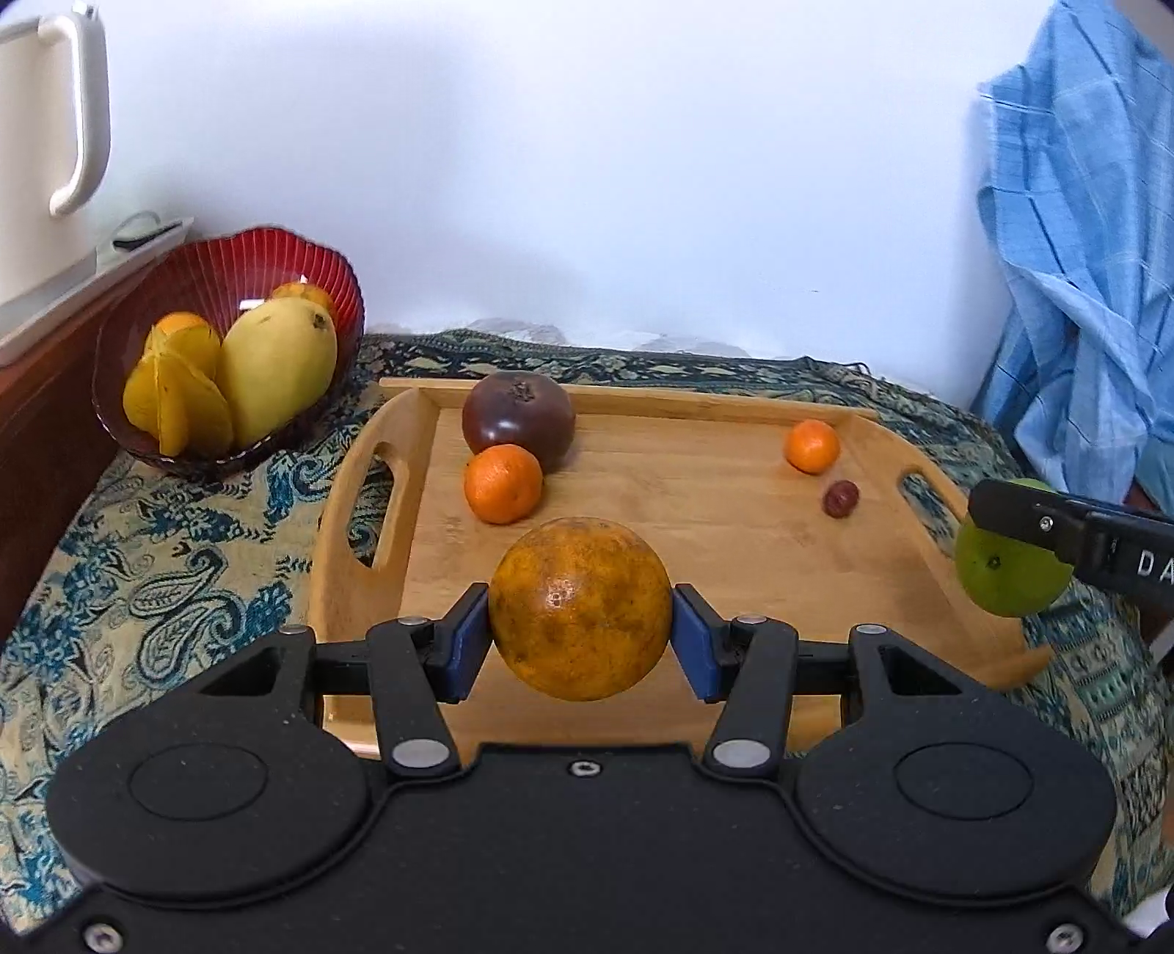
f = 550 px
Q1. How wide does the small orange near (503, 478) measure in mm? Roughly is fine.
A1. 39 mm wide.

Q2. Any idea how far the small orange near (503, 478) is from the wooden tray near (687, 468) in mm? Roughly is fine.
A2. Straight line: 128 mm.

